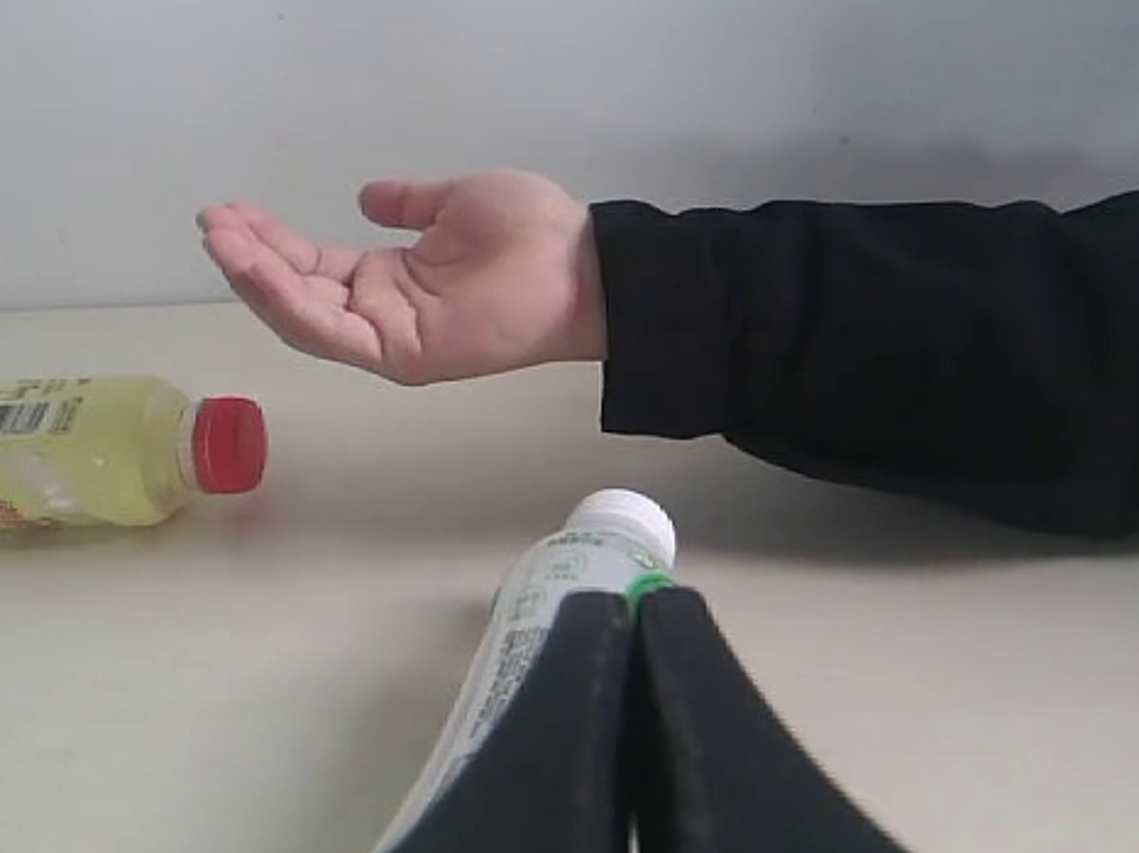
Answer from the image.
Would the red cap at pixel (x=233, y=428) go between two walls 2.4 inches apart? Yes
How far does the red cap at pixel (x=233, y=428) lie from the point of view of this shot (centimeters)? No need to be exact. The depth is 50 centimeters.
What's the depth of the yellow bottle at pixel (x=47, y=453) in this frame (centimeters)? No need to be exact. Somewhere near 48 centimeters.
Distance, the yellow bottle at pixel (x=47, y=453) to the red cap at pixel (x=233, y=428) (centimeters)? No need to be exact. The distance is about 7 centimeters.
